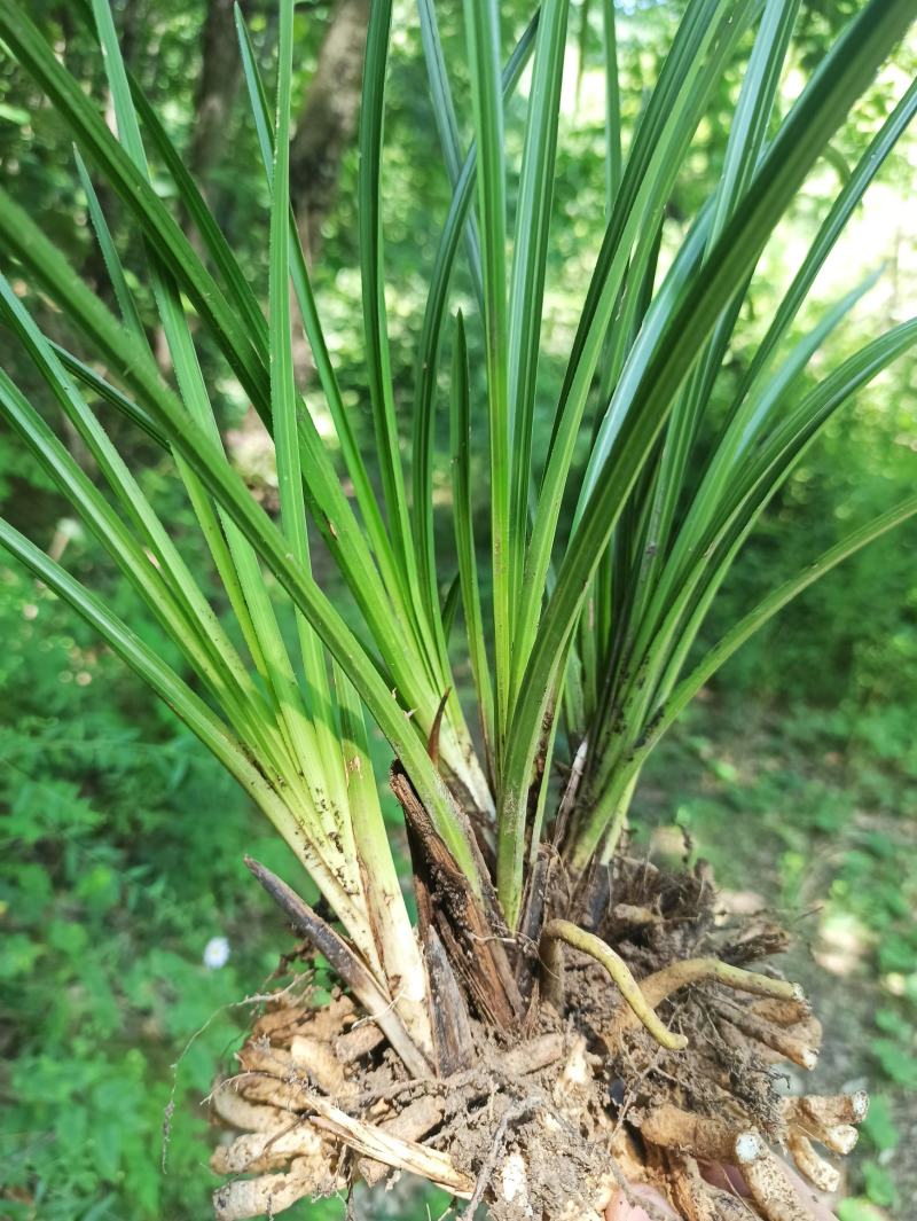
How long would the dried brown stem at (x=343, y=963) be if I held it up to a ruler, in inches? Around 3.1 inches
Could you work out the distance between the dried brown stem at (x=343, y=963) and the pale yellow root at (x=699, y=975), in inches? Around 4.1 inches
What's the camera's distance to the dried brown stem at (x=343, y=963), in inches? Around 9.5 inches
